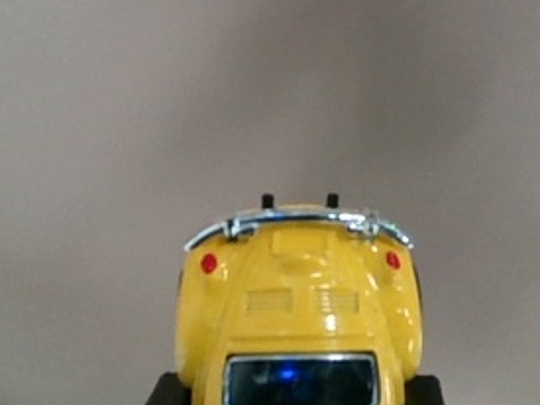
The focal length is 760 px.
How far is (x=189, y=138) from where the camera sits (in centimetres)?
34.7

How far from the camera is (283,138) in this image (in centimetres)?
35.2

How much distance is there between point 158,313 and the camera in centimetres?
39.7

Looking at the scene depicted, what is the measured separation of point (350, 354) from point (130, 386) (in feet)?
1.016

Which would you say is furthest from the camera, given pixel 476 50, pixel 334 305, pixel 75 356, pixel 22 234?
pixel 75 356

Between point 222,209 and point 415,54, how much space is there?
0.116 meters

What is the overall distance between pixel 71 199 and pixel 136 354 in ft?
0.320

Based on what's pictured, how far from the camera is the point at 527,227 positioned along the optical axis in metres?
0.395

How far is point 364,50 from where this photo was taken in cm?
33.3

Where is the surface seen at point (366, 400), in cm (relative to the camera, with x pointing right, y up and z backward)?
(1.6, -3.3, -13.1)

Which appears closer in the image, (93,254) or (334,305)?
(334,305)

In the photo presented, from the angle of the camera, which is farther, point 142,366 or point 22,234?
point 142,366

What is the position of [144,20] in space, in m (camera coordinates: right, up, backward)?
(-0.052, 0.075, -0.316)

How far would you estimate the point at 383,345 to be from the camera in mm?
134

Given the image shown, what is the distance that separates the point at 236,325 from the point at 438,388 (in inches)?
1.93

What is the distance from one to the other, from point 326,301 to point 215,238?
0.024 metres

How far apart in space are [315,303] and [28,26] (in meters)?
0.227

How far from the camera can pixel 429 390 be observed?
0.152 meters

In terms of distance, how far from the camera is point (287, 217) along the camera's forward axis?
0.464ft

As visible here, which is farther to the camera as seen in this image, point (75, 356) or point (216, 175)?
point (75, 356)

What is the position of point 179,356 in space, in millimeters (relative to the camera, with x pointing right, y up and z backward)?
(-16, -28, -144)

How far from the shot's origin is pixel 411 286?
0.471ft

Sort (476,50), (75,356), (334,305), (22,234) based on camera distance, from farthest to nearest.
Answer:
1. (75,356)
2. (22,234)
3. (476,50)
4. (334,305)
